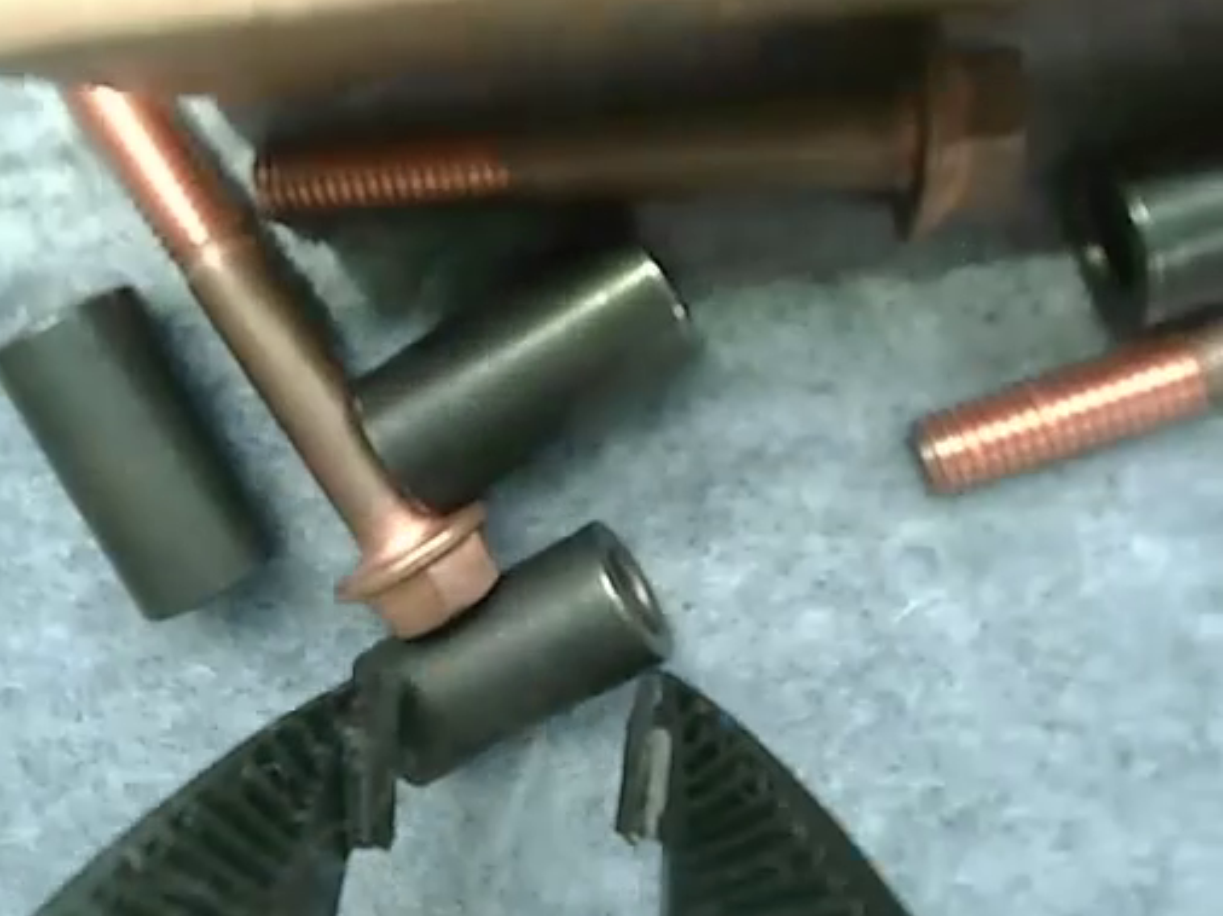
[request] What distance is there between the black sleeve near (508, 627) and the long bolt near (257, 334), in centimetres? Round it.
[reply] It's about 4 cm.
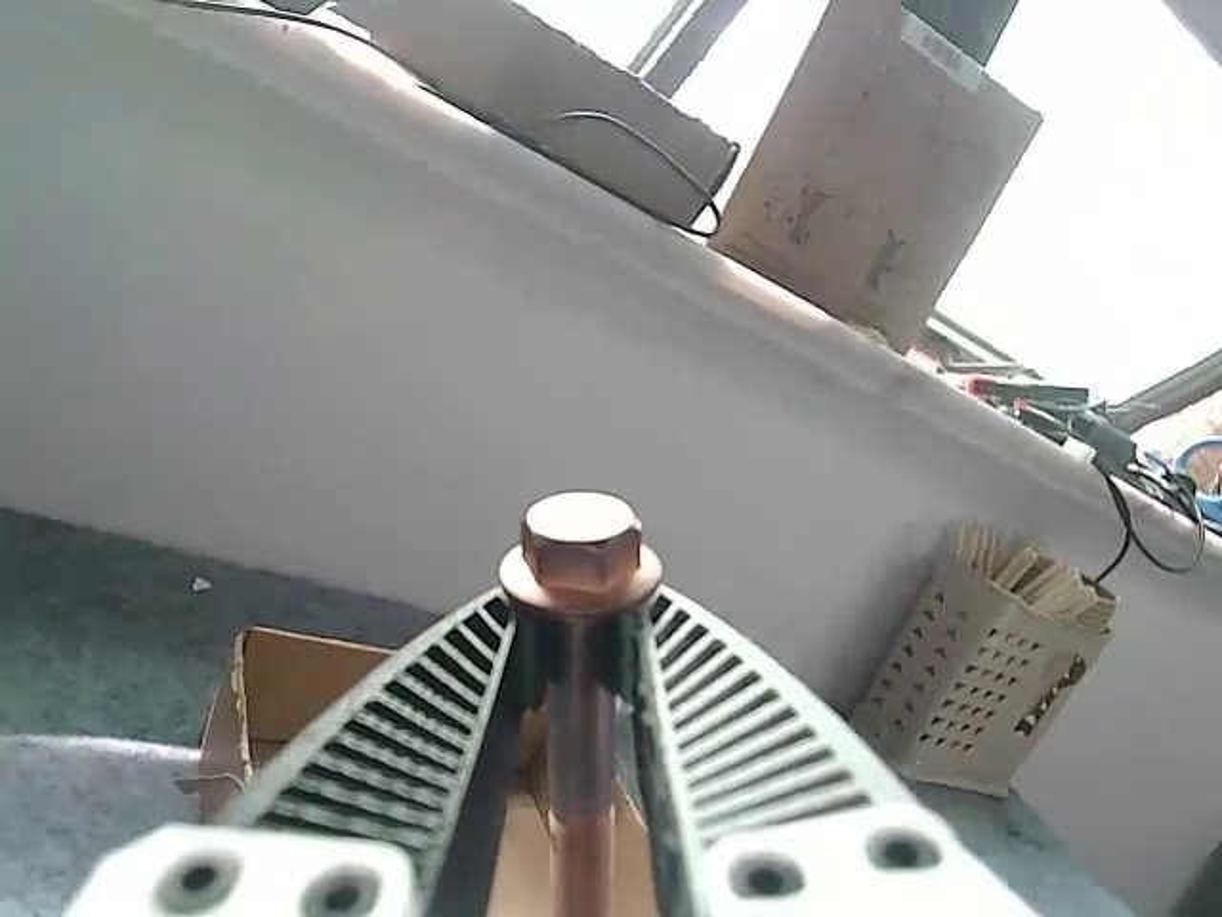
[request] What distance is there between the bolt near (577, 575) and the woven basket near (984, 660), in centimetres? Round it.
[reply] It's about 58 cm.
